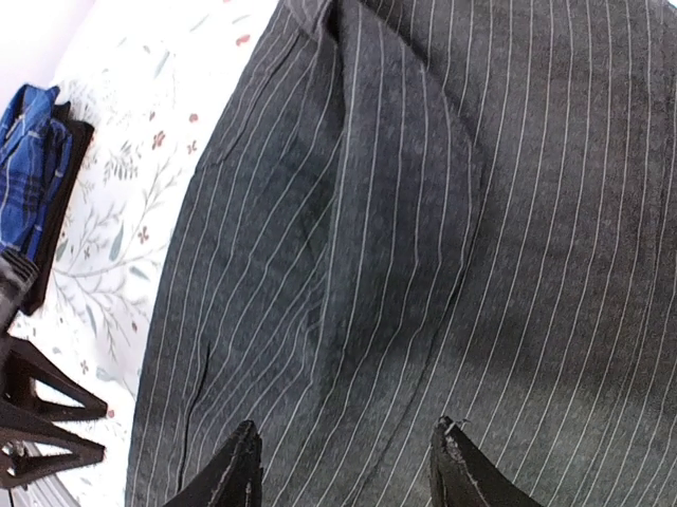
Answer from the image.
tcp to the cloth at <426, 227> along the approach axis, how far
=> The cloth at <426, 227> is 0.084 m ahead.
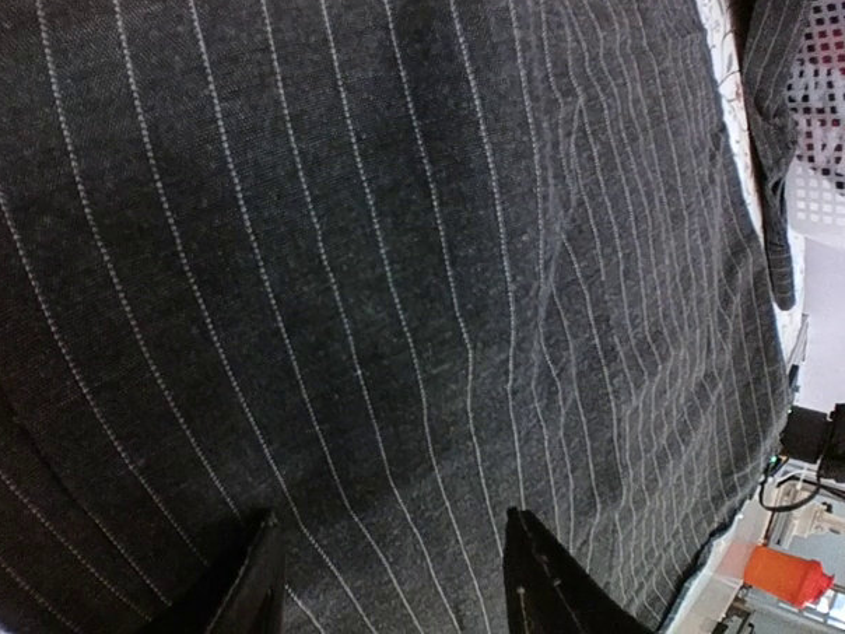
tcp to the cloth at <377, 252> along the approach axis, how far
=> The cloth at <377, 252> is 0.031 m ahead.
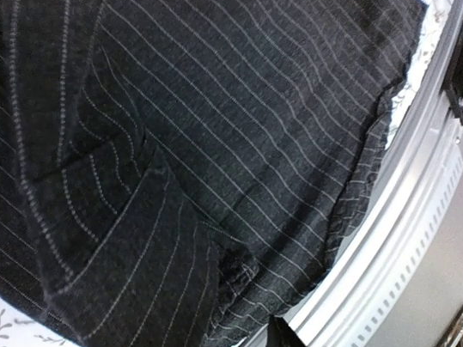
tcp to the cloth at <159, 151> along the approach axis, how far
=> The cloth at <159, 151> is 0.076 m ahead.
